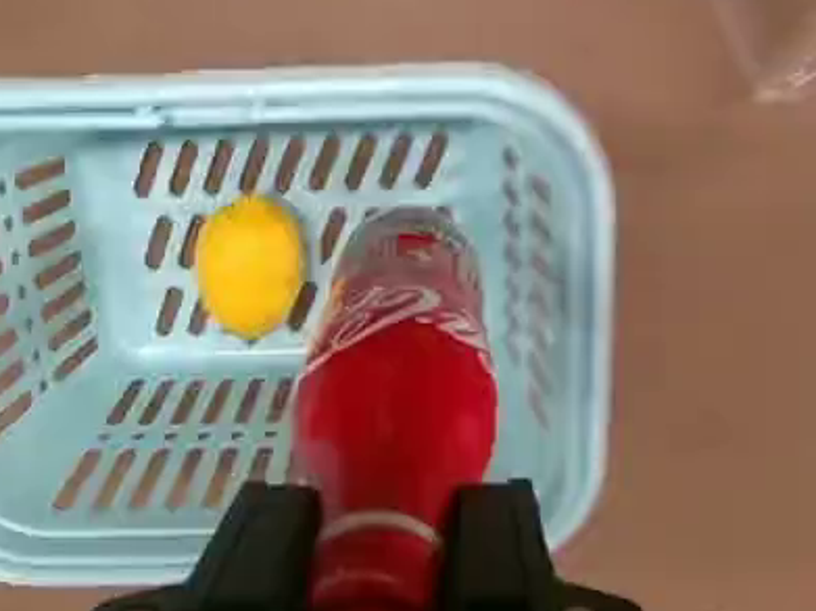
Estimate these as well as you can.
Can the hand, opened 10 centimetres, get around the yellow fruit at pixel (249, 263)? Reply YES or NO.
YES
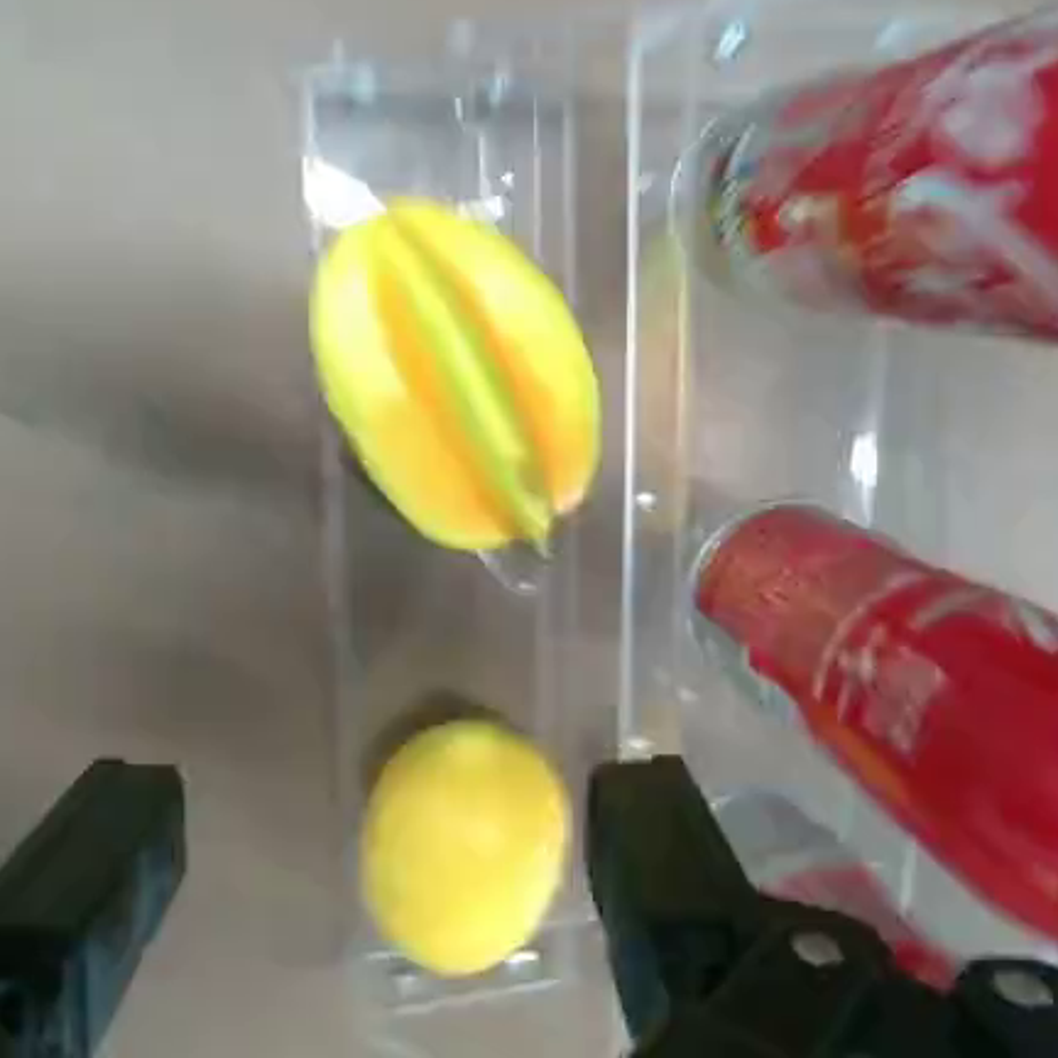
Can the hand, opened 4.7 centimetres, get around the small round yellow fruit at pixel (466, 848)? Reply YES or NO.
NO
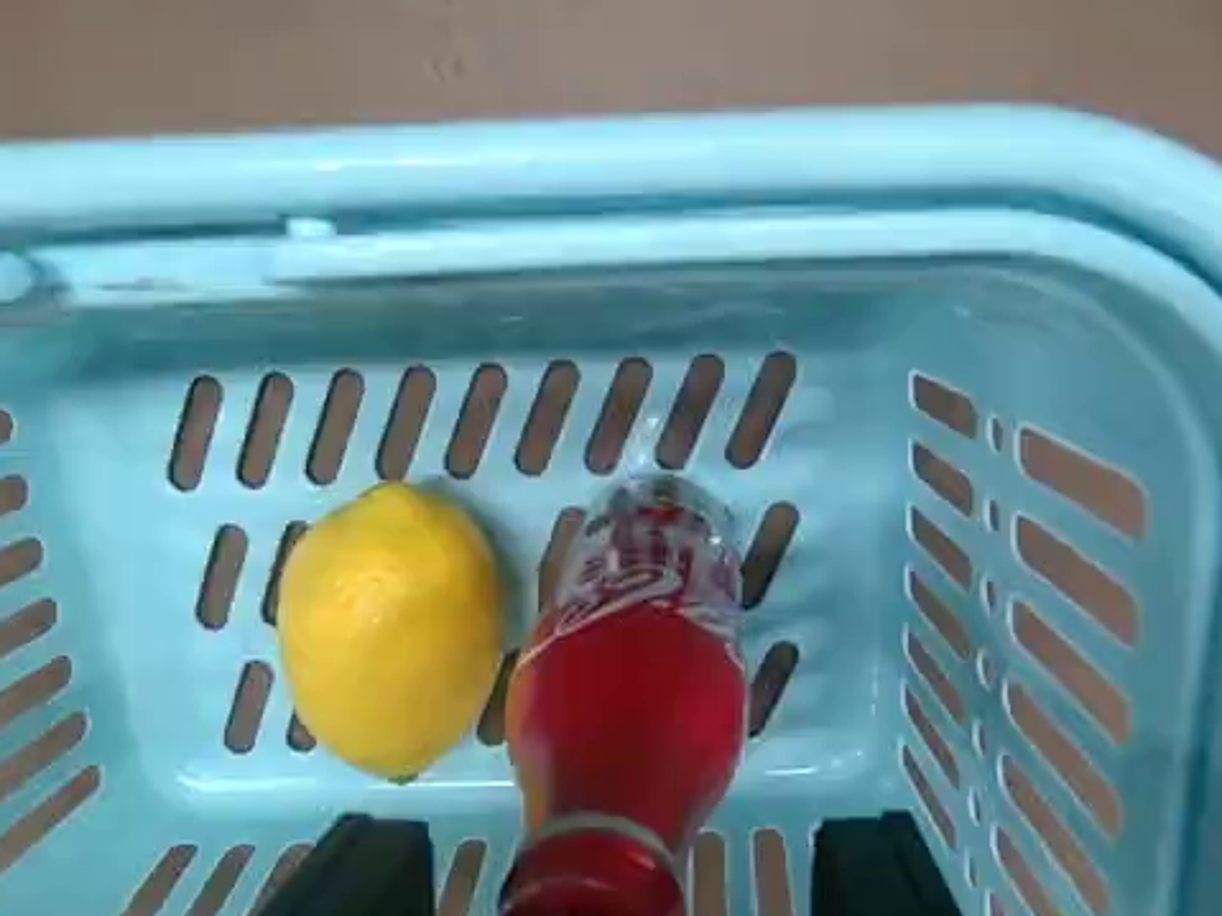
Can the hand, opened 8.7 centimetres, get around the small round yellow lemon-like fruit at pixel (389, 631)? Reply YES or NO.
YES
